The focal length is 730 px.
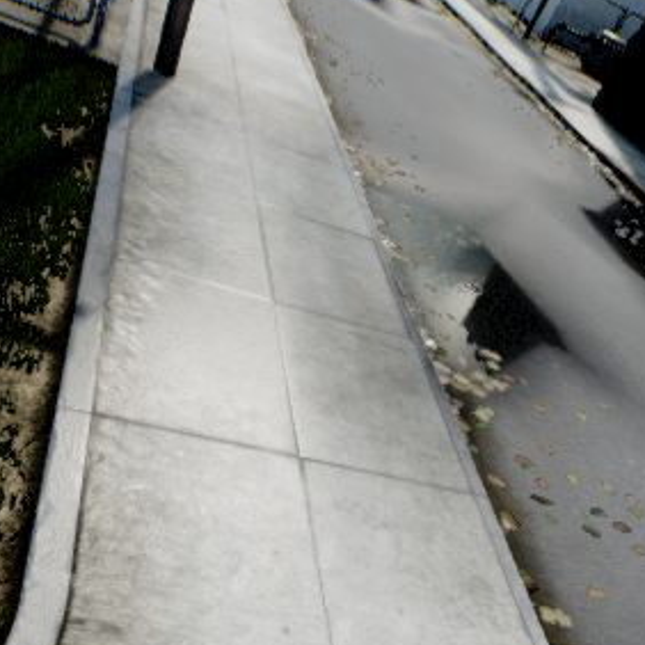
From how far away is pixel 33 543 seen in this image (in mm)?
3329

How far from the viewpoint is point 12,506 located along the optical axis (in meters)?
3.61

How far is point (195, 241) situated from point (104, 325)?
67.9 inches

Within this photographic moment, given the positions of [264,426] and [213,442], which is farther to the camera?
[264,426]

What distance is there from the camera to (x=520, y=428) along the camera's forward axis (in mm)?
6561

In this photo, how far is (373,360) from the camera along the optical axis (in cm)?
609

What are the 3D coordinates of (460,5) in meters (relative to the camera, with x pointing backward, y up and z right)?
(-30.25, 11.41, 5.08)

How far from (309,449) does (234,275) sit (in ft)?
6.73

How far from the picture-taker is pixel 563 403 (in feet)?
24.0

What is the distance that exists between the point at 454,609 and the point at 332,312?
9.96ft

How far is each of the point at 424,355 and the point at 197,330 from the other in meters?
2.13

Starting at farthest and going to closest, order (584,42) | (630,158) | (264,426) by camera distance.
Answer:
(584,42) > (630,158) > (264,426)

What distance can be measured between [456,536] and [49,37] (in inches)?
300

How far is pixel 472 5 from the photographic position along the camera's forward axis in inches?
1259

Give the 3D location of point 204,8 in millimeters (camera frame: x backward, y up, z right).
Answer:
(-13436, 5115, -2009)

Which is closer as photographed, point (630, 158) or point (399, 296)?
point (399, 296)

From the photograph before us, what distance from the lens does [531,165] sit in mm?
15014

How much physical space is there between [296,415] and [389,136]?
8.42 meters

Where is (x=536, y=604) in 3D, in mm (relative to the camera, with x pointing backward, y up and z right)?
(-4675, -1888, 1429)

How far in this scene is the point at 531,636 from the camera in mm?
4152

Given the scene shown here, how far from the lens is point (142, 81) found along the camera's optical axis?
30.4ft

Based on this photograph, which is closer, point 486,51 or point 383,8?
point 383,8

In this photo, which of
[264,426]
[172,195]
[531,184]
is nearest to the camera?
[264,426]
